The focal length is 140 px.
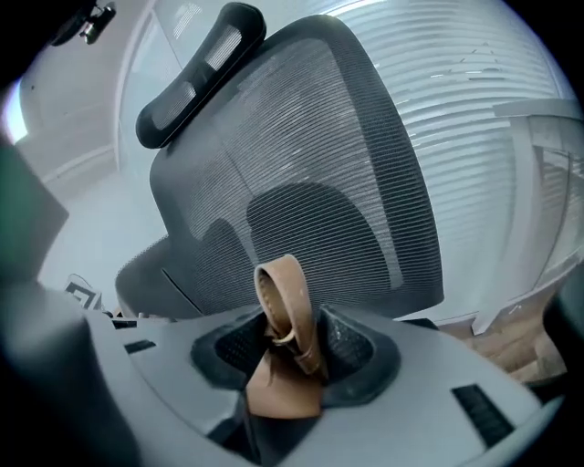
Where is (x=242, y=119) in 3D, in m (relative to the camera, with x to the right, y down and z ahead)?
(-0.076, -0.171, 0.162)

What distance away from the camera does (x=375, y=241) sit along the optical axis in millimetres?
135

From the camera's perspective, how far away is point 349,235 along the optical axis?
0.465 ft

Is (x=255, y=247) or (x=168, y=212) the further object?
(x=168, y=212)

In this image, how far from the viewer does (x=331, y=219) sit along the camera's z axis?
0.14 m

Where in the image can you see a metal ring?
(286, 338)

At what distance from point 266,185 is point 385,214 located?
0.14 meters

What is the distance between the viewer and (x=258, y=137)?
160 millimetres

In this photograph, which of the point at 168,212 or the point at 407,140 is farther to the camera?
the point at 168,212

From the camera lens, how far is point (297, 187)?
151 millimetres

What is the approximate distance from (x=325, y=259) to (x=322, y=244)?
0.061 ft

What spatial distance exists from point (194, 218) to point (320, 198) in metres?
0.24

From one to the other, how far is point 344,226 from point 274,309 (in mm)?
105

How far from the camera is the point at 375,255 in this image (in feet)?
0.46

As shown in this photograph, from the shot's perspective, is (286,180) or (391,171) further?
(286,180)

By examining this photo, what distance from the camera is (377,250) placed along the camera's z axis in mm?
137

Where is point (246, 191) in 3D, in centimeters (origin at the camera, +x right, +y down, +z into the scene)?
(-6.5, -6.0, 18.1)

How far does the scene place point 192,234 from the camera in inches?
9.93
